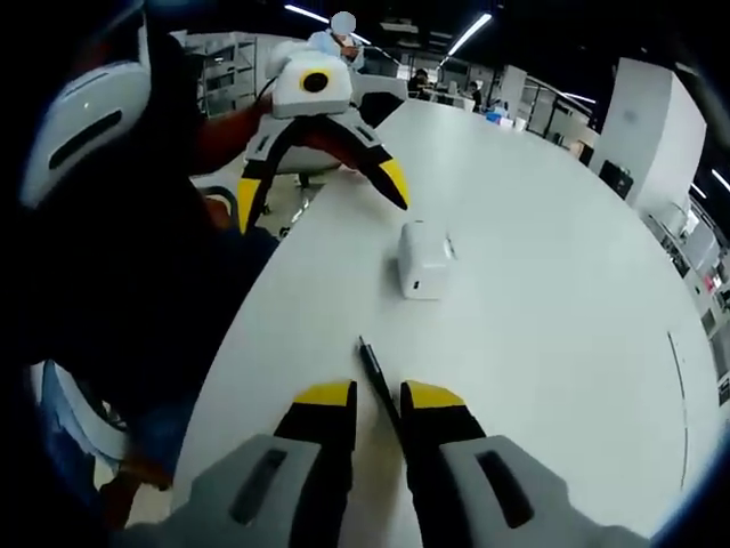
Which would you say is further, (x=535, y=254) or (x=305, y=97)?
(x=535, y=254)

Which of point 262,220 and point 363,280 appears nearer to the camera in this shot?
point 363,280

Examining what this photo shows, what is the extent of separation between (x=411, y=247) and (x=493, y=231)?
0.491 ft

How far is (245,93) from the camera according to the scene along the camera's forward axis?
2.908 m

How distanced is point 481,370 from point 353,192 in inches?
9.26

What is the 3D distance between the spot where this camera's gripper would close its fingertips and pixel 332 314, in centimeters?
6.3

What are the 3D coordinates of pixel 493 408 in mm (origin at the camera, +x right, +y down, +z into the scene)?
(73, 80, 125)

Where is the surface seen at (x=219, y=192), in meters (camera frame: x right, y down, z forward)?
(-0.356, -0.200, 0.441)

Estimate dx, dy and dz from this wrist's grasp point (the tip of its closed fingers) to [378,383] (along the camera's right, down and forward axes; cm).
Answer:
(-1.0, 0.4, 0.4)

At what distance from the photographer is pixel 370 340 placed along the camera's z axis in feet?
0.501

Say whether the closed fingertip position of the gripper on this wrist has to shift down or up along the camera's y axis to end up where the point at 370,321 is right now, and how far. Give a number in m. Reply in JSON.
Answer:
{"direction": "up", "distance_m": 0.028}

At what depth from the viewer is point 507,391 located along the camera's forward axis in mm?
133

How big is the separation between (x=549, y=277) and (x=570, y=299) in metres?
0.035

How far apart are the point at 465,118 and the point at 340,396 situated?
132.1 centimetres

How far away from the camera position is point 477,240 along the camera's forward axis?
9.42 inches

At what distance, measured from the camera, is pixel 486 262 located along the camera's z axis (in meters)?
0.218

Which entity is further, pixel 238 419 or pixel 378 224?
pixel 378 224

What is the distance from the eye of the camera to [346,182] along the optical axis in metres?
0.296

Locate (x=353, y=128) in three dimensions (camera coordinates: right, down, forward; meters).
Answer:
(-0.025, -0.160, 0.219)

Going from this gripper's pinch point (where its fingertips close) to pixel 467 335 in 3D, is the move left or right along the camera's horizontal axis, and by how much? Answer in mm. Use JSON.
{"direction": "right", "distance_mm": 53}

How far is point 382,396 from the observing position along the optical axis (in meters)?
0.127

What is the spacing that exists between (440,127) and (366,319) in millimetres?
748

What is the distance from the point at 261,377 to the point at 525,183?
530 mm

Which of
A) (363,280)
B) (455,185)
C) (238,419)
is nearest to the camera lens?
(238,419)

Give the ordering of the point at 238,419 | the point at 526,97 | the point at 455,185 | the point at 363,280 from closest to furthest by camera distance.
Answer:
the point at 238,419
the point at 363,280
the point at 455,185
the point at 526,97

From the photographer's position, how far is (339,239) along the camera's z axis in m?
0.216

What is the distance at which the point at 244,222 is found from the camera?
17.3 cm
